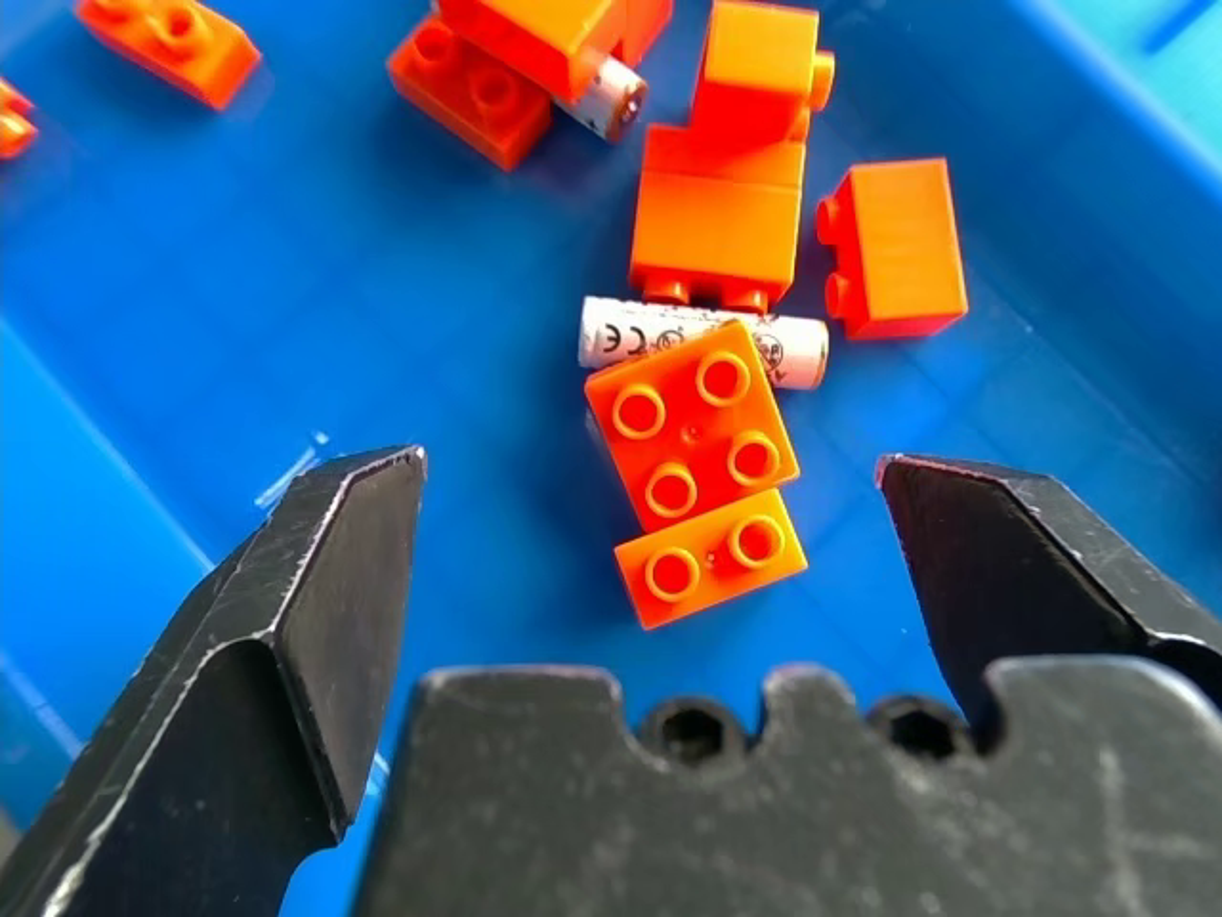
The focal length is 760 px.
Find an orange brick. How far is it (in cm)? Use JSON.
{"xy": [692, 442], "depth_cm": 13.6}
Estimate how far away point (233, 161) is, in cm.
16.3
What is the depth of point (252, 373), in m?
0.156
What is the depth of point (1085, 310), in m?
0.160
